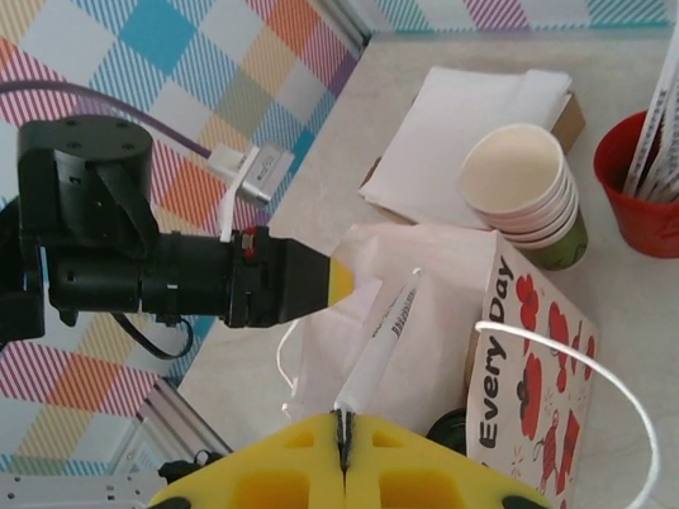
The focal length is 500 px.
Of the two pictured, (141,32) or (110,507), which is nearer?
(110,507)

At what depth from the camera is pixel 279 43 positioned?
2.794ft

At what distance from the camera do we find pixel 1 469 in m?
0.73

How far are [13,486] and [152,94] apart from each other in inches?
20.86

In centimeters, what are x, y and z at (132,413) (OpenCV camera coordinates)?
(-36.0, 27.7, 85.9)

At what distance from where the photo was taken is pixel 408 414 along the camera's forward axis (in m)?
0.43

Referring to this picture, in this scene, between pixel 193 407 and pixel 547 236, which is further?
pixel 193 407

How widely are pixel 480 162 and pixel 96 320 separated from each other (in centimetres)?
62.2

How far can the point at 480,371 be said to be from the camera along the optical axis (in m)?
0.28

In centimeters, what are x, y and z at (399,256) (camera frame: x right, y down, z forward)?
(4.6, 0.2, 38.3)

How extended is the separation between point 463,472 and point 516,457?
0.27 metres

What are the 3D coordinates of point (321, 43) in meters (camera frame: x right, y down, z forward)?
(-0.034, -0.387, 0.912)

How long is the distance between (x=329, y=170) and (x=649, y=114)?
490 millimetres

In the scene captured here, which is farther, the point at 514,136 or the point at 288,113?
the point at 288,113

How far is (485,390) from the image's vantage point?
0.923 feet

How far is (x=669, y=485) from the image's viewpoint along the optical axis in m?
0.41

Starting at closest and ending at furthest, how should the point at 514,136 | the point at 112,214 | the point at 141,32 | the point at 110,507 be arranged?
the point at 112,214 → the point at 514,136 → the point at 110,507 → the point at 141,32

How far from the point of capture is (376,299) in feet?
1.26

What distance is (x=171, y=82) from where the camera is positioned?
743mm

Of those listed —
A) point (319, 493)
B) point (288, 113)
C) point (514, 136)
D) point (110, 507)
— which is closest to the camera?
point (319, 493)

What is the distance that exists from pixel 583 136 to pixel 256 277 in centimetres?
45.7

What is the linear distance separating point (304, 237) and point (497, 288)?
52.8 cm

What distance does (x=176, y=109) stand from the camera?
0.76 m
